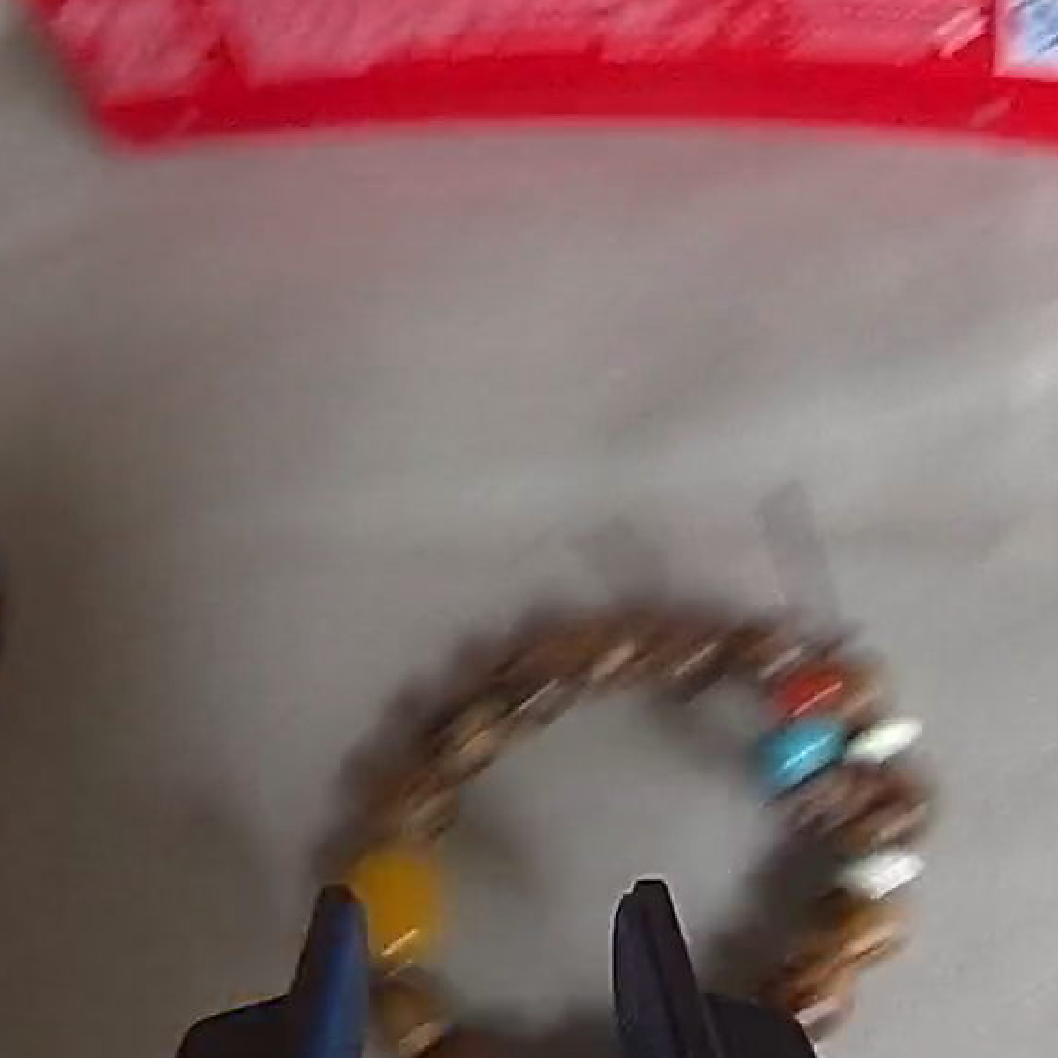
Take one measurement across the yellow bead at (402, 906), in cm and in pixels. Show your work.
Real span ~ 1.6 cm
Endpoints: (383, 846), (421, 961)
Span in the image = sqrt((421 - 383)**2 + (961 - 846)**2) = 121 px
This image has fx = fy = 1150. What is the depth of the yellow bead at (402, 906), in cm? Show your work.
Distance = focal length * real span / span in the image = 1150 * 1.6 / 121 = 15.2 cm
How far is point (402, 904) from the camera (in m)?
0.146
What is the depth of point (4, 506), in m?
0.214
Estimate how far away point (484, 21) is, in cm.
20.3
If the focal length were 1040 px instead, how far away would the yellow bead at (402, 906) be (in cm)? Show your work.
Distance = focal length * real span / span in the image = 1040 * 1.6 / 121 = 13.8 cm
